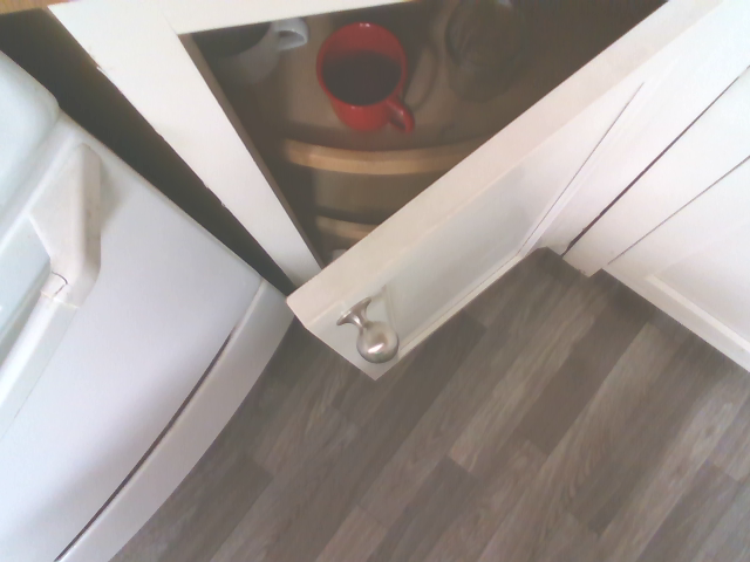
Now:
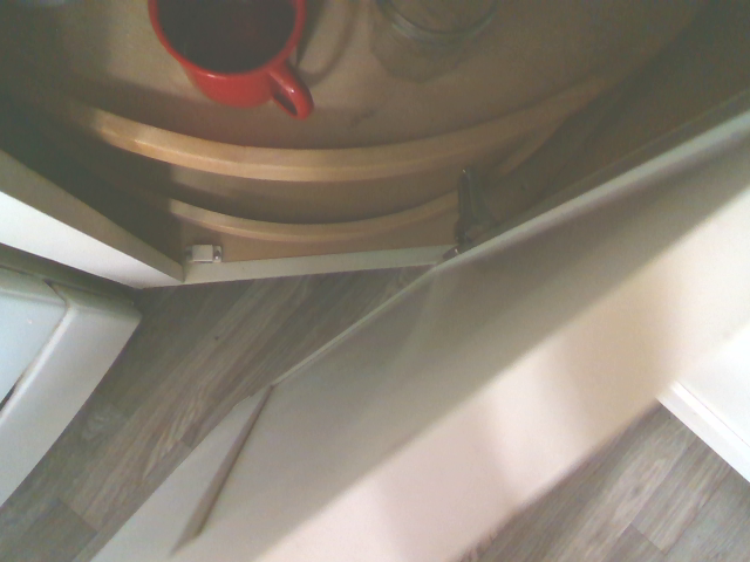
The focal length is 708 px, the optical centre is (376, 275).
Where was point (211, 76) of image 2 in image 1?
[353, 108]
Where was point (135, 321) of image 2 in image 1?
hidden
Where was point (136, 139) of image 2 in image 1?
[310, 154]
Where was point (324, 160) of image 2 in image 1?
[424, 155]
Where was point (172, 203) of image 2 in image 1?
[318, 218]
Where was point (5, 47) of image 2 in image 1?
[227, 110]
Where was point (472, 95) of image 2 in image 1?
[519, 106]
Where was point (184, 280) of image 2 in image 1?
hidden
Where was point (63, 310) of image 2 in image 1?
[259, 282]
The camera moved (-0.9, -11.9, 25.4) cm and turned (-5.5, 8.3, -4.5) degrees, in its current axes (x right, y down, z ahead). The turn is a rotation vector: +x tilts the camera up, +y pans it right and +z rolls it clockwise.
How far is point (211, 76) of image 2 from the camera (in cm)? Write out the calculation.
In image 1: (353, 108)
Lens distortion: small
With the camera's turn undone = (353, 108) rotated by (5.5, -8.3, 4.5) degrees = (264, 26)
Parallax in x = 264 − 211 = 53 px
Pixels from centre = 264 − 376 = -112 px
Depth = (focal length × move right − pixels from centre × move ahead) / parallax = (708 × (-0.9) − (-112) × 25.4) / 53 = (-637.2 − (-2844.8)) / 53 = 2207.6 / 53 = 41.7 cm
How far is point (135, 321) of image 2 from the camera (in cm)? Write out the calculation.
In image 1: hidden, so can't triangulate
Depth ≈ 78.4 cm
